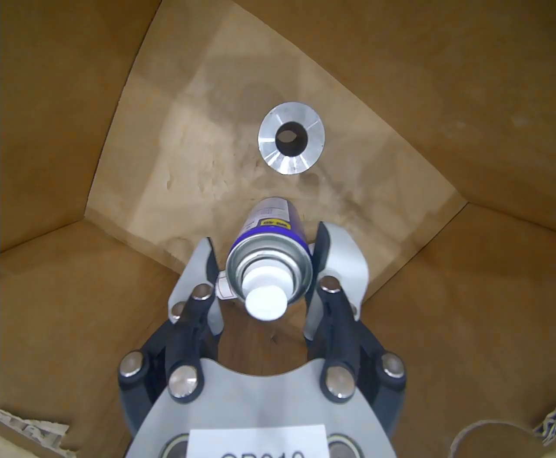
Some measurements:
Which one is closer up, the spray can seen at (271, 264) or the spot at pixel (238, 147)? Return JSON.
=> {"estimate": "spray can seen at (271, 264)"}
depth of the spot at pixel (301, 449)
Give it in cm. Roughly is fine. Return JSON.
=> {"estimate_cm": 5}
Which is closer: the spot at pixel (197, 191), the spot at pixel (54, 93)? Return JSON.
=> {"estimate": "spot at pixel (54, 93)"}
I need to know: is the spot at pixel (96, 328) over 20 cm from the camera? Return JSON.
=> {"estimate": false}
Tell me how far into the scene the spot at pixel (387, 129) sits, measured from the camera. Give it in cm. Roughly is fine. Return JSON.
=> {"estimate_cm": 16}
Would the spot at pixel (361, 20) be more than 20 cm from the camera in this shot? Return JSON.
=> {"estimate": false}
